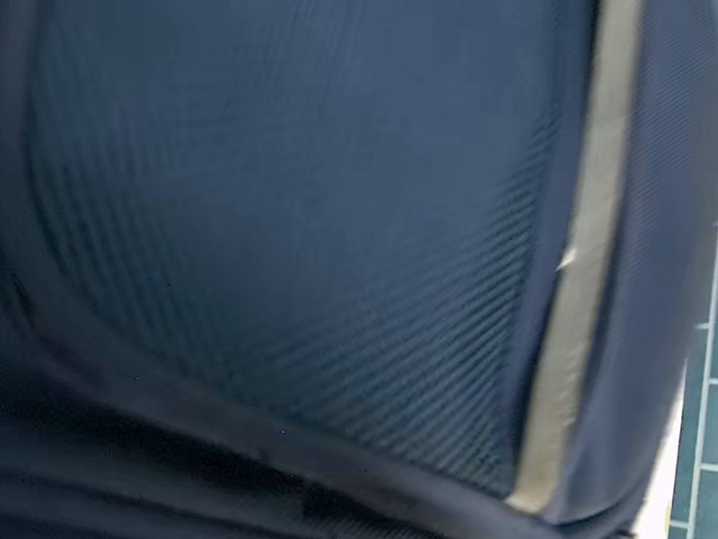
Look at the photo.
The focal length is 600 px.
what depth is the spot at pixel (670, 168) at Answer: about 0.158 m
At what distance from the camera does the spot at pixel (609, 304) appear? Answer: about 0.131 m
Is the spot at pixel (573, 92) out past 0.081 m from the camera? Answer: yes
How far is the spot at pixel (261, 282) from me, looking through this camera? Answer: about 0.092 m
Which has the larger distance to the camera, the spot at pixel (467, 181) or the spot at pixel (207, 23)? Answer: the spot at pixel (467, 181)
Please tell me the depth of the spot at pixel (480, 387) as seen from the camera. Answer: about 0.112 m
